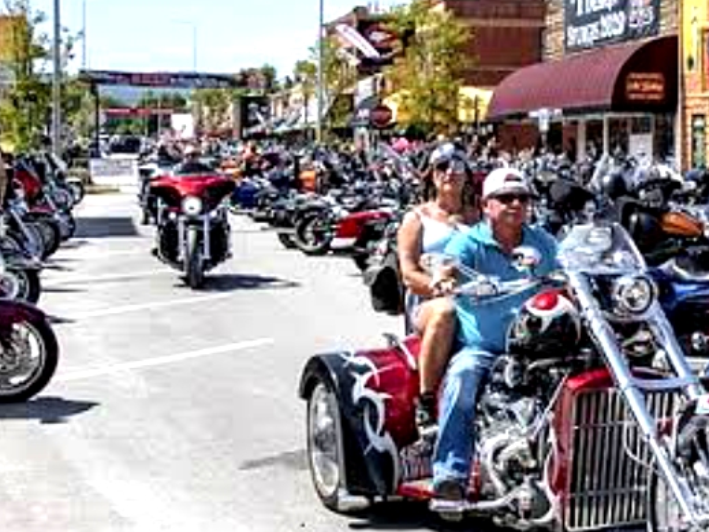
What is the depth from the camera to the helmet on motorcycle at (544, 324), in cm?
610.5
